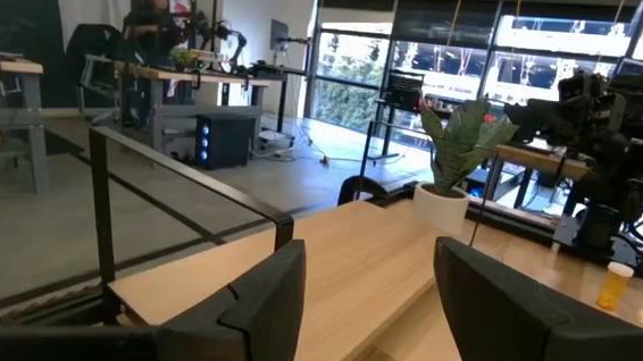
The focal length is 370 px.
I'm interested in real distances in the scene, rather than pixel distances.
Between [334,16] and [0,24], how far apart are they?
9.830 feet

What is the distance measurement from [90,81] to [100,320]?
12.790 feet

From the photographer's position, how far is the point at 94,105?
12.080ft

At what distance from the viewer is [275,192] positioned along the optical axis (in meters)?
2.801

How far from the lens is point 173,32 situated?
291.5 centimetres

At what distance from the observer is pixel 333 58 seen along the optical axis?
416.7 cm

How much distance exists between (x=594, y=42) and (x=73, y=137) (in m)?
4.593

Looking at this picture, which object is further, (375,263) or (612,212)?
(612,212)

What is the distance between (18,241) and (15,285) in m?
0.407

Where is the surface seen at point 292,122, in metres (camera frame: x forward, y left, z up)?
(4.427, 0.341, 0.694)

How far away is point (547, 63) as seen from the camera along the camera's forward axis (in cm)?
309.5

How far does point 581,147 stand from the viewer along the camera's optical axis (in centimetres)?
57.1

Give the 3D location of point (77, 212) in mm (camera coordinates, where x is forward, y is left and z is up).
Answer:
(2206, 1439, -193)

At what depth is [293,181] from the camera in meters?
3.119

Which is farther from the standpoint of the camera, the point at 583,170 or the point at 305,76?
the point at 305,76

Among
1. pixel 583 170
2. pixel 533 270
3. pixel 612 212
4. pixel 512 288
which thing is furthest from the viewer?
pixel 583 170

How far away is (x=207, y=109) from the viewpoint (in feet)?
10.612

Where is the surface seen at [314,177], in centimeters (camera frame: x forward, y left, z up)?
(329.8, 6.3, 2.3)

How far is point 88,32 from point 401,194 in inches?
149.55

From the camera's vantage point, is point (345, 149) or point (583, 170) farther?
point (345, 149)

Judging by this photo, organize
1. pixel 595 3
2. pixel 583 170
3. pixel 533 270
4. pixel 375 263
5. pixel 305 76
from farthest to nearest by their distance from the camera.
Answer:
pixel 305 76 → pixel 595 3 → pixel 583 170 → pixel 533 270 → pixel 375 263

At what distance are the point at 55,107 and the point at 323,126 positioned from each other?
2.665 m

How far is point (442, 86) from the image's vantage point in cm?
355.0
